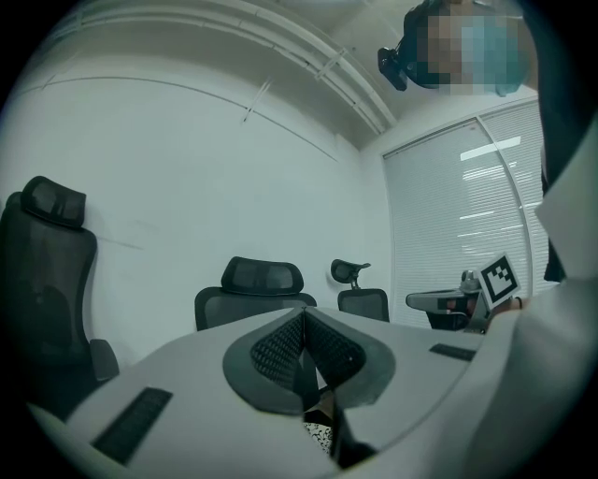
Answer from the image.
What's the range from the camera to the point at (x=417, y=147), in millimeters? approximately 1006 millimeters
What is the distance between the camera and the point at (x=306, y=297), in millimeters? approximately 654 millimeters
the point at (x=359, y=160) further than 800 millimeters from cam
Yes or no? yes
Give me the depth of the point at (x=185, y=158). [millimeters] approximately 541 millimeters
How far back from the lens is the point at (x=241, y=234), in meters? approximately 0.685 meters
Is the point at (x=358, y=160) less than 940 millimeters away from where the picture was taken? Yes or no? no
